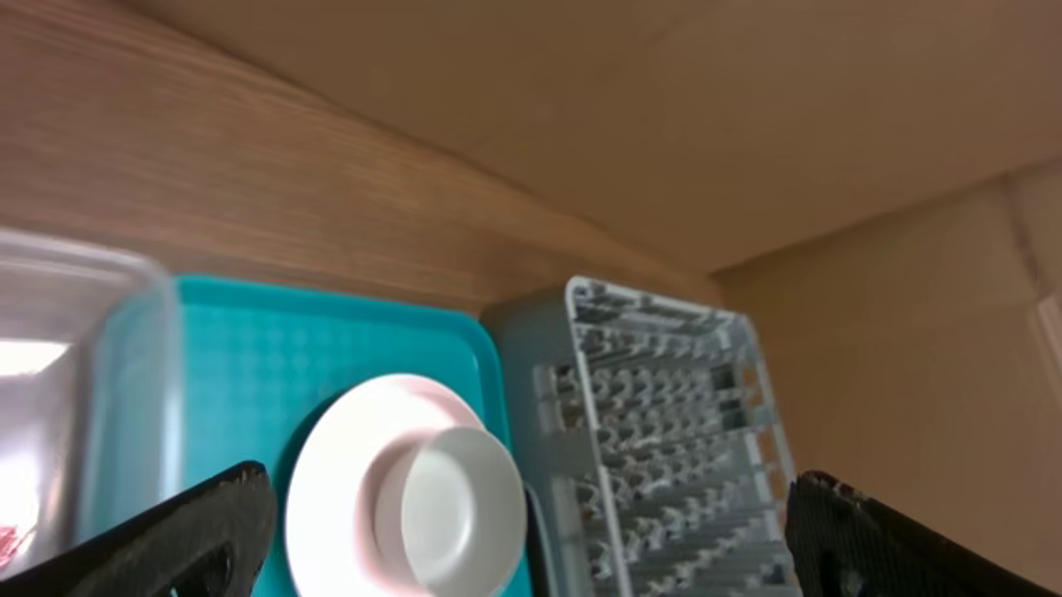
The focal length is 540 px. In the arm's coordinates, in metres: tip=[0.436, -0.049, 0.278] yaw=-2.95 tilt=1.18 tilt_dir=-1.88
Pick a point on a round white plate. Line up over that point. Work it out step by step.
Round white plate: pixel (400, 407)
Where the gripper would land: (87, 545)
Gap right in the image ≈ 0.163 m
Gap up in the image ≈ 0.106 m
Image right, in the arm's axes = (cos(yaw), sin(yaw)) = (cos(-2.95), sin(-2.95)) = (-0.982, -0.190)
Image up, in the arm's axes = (-sin(yaw), cos(yaw)) = (0.190, -0.982)
Move = gap right * image right + gap up * image up = 0.163 * (-0.982, -0.190) + 0.106 * (0.190, -0.982) = (-0.140, -0.135) m
Target = tip + move = (0.436, -0.049) + (-0.140, -0.135) = (0.296, -0.184) m
Distance to move = sqrt((-0.140)^2 + (-0.135)^2) = 0.194 m
Lined up to begin with (within 0.02 m)? 0.194 >= 0.02, so no
